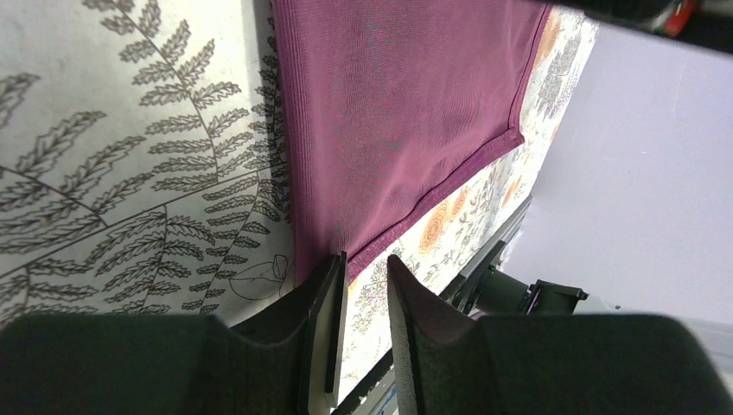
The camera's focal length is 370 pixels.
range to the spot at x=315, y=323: 0.079 m
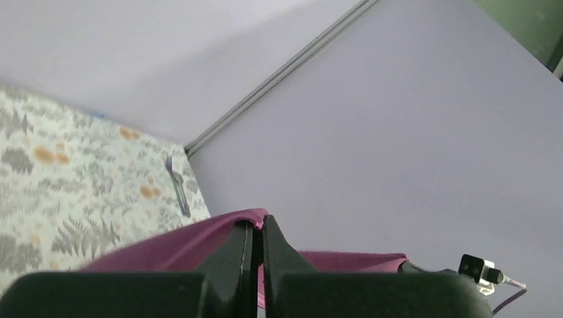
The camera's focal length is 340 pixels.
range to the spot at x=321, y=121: 1.056 m
